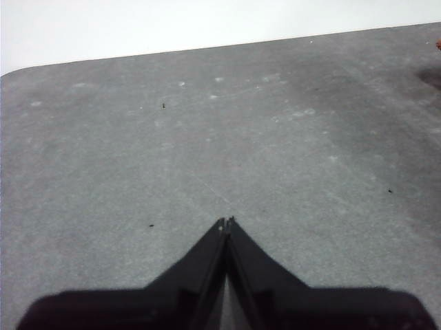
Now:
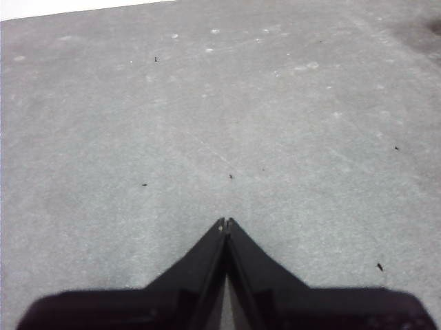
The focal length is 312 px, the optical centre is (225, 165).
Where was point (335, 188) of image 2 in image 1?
[332, 229]
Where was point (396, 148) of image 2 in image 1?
[389, 191]
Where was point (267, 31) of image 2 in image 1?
[266, 79]
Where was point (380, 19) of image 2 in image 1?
[372, 68]
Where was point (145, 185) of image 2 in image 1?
[151, 225]
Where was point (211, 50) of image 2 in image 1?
[216, 97]
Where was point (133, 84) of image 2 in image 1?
[142, 129]
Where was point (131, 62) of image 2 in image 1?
[140, 108]
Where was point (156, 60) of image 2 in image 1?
[164, 106]
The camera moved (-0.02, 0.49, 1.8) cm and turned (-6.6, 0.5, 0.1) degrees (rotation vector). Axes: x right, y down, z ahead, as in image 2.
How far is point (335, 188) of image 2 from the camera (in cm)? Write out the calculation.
Same point in image 1: (332, 229)
Lens distortion: small
With the camera's turn undone = (332, 229) rotated by (6.6, -0.5, -0.1) degrees = (327, 192)
Parallax in x = 327 − 335 = -8 px, too small to triangulate
Depth by eye ≈ 24.2 cm
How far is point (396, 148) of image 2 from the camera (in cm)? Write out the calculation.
Same point in image 1: (389, 191)
Lens distortion: small
With the camera's turn undone = (389, 191) rotated by (6.6, -0.5, -0.1) degrees = (385, 155)
Parallax in x = 385 − 396 = -11 px
Pixels from centre = 385 − 225 = 160 px
Depth = (focal length × move right − pixels from centre × move ahead) ÷ parallax = (312 × (-0.02) − 160 × 1.8) ÷ (-11) = (-6.24 − 288) ÷ (-11) = -294.24 ÷ (-11) = 26.7 cm
